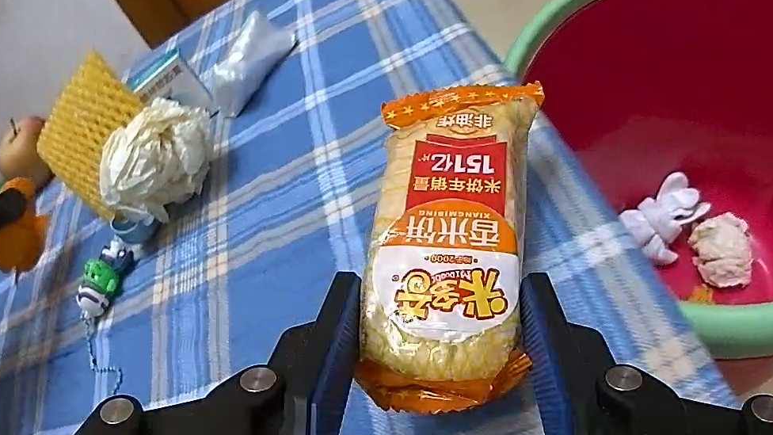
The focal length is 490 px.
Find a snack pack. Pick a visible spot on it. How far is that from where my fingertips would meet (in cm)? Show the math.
Where the fingertips would meet: at (450, 294), depth ≈ 12.9 cm
Snack pack: at (446, 252), depth ≈ 11.5 cm
Forward = object depth - fingertip depth = 11.5 - 12.9 = -1.4 cm
Right of the fingertips ≈ -0.1 cm
Down from the fingertips ≈ -1.5 cm
Straight-line distance = √(forward² + right² + down²) = √((-1.4)² + (-0.1)² + (-1.5)²) = 2.1 cm
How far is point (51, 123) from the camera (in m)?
0.232
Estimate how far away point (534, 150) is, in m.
0.193
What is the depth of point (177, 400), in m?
0.164
